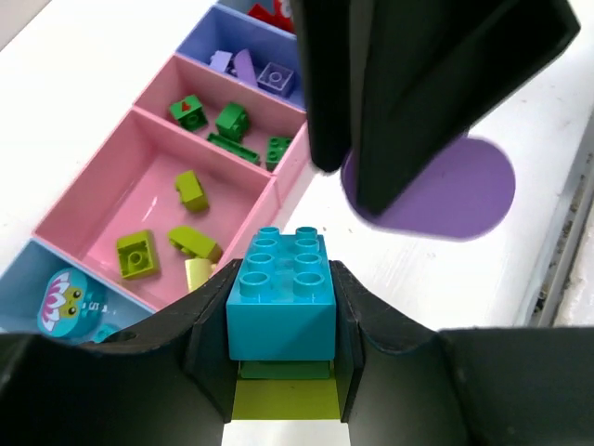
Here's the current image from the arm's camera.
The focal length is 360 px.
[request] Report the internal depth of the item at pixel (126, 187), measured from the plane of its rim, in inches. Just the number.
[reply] 2.7
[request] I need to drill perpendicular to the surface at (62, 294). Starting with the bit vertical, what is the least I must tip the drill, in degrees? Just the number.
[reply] 1
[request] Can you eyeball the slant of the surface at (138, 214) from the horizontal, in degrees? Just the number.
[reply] 1
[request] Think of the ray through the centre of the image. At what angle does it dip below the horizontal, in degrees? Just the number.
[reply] 71
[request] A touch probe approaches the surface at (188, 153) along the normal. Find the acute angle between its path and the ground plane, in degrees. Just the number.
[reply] 2
